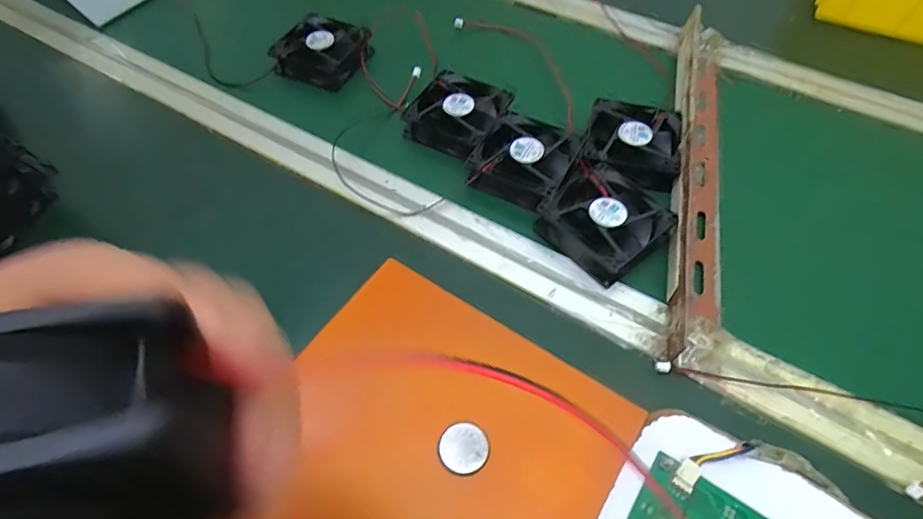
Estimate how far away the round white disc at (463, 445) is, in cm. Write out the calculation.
Edge pixels: (463, 421), (463, 476)
Actual size ~ 3.2 cm
Size in pixels = 476 - 421 = 55 px
Focal length ~ 500 px
Depth = focal length * actual size / size in pixels = 500 * 3.2 / 55 = 29.1 cm
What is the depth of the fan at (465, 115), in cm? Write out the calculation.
Edge pixels: (415, 97), (492, 129)
Actual size ~ 7.7 cm
Size in pixels = sqrt((492 - 415)**2 + (129 - 97)**2) = 83 px
Depth = focal length * actual size / size in pixels = 500 * 7.7 / 83 = 46.4 cm
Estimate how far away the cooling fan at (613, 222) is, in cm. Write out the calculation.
Edge pixels: (563, 180), (656, 250)
Actual size ~ 9.2 cm
Size in pixels = sqrt((656 - 563)**2 + (250 - 180)**2) = 116 px
Depth = focal length * actual size / size in pixels = 500 * 9.2 / 116 = 39.7 cm
